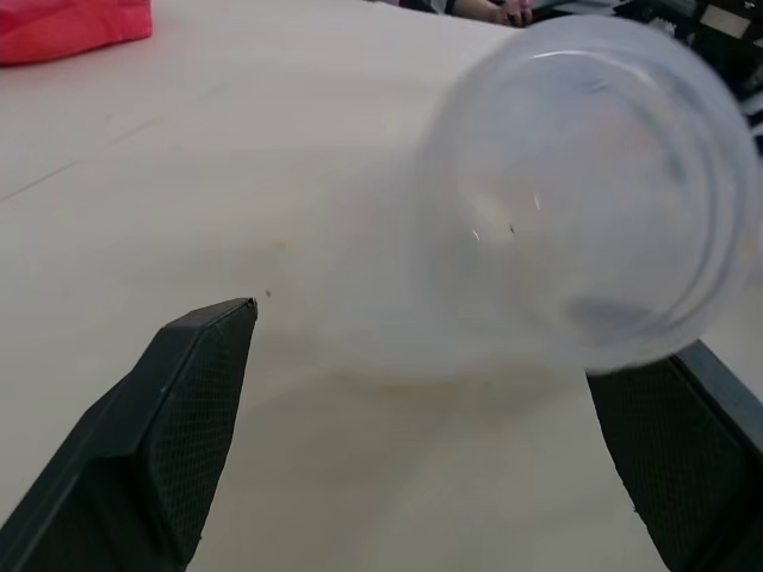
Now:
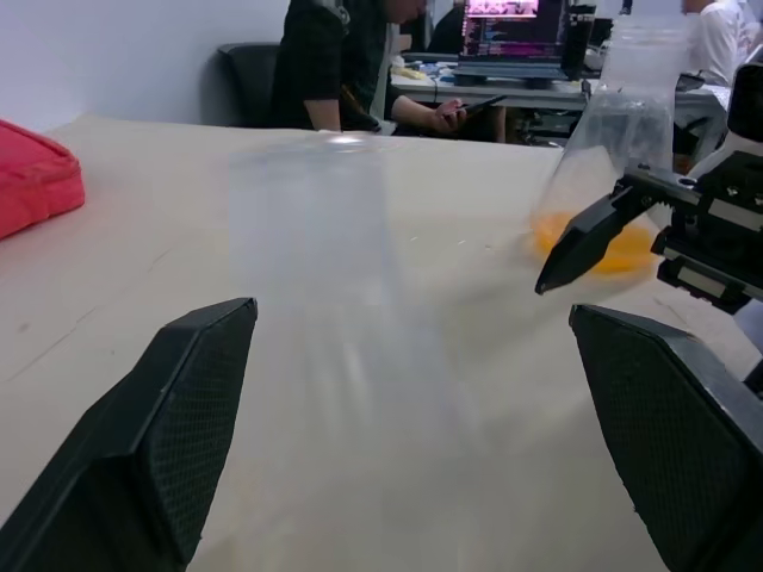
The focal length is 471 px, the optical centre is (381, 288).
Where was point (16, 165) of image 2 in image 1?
out of view
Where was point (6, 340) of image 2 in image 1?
[95, 121]
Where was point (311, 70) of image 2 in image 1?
out of view
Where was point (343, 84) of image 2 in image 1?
out of view
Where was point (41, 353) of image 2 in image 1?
[124, 134]
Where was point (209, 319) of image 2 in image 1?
on the gripper
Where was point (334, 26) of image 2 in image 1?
out of view
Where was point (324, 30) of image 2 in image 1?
out of view
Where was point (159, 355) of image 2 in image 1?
on the gripper
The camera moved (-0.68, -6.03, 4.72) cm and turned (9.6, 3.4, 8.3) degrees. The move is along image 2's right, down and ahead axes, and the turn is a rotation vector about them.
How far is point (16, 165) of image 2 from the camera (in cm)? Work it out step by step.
Same point in image 1: out of view, so can't triangulate
Estimated depth ≈ 39.9 cm
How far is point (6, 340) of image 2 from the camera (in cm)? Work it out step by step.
Same point in image 1: (95, 121)
Lens distortion: too large to triangulate
Estimated depth ≈ 26.8 cm
